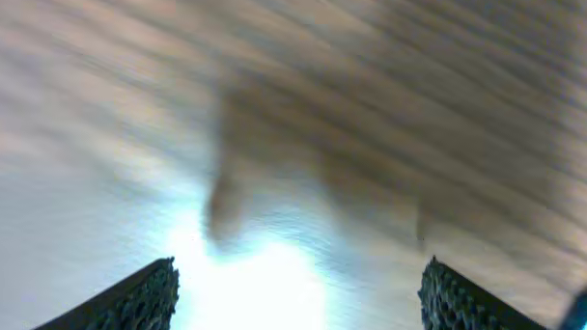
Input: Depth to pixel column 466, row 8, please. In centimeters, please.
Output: That's 10.1 cm.
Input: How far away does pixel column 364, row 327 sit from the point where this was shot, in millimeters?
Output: 122 mm, roughly.
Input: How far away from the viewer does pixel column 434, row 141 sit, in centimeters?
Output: Looks like 10.9 cm.
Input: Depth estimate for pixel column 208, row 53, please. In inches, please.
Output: It's roughly 4.3 in from the lens.
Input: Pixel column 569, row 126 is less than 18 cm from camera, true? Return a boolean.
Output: True
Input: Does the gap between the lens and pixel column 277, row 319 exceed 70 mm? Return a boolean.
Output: True
